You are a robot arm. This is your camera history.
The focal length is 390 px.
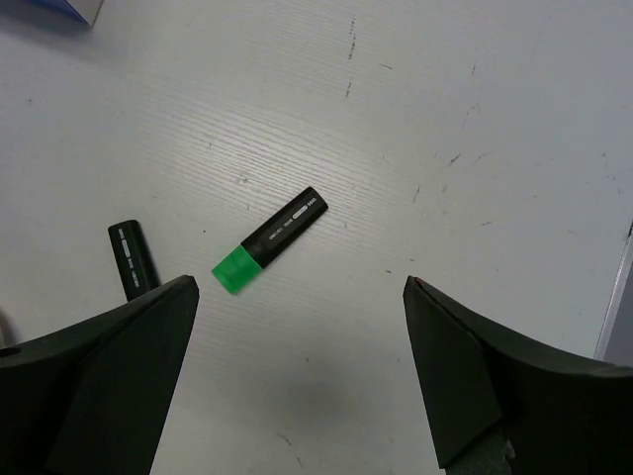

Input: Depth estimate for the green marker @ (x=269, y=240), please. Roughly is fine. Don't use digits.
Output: three hundred four millimetres
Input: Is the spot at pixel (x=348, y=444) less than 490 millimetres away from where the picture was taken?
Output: yes
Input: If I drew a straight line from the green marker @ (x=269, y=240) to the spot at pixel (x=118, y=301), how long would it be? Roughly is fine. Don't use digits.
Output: one hundred thirty-four millimetres
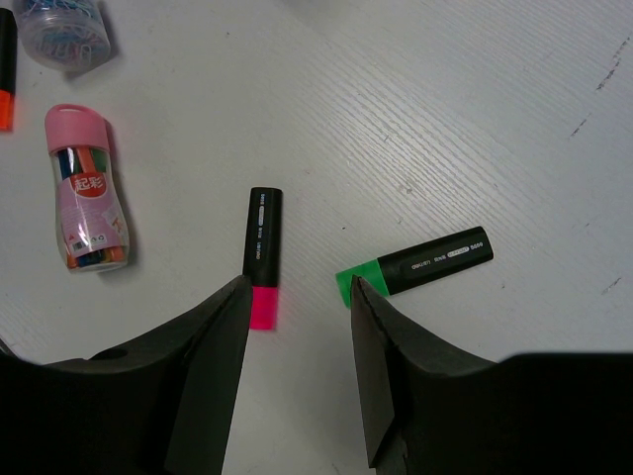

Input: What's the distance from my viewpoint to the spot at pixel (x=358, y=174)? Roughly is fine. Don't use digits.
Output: two hundred eighty-two millimetres
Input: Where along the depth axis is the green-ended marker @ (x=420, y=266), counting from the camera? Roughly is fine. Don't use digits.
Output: two hundred fifty-nine millimetres
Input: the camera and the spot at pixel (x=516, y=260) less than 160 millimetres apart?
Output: no
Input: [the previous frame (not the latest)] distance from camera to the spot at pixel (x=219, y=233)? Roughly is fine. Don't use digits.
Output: three hundred seventeen millimetres
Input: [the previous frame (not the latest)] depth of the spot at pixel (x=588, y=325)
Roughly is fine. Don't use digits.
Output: three hundred twenty-seven millimetres
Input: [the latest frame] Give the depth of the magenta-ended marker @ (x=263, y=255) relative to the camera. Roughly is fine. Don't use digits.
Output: two hundred eighty-three millimetres
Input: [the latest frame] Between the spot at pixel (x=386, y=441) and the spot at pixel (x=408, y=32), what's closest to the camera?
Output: the spot at pixel (x=386, y=441)
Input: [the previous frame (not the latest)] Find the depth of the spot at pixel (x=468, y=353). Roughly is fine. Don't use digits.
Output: ninety millimetres
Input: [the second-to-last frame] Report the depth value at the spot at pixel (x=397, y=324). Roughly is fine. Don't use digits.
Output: three hundred twenty-one millimetres
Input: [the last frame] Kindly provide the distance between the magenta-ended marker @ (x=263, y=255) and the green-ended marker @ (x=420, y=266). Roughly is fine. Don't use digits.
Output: one hundred eleven millimetres
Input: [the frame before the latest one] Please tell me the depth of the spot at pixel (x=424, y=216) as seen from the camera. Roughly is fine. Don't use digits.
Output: three hundred twenty-four millimetres
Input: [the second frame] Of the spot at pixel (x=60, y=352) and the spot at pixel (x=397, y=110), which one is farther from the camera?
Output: the spot at pixel (x=60, y=352)
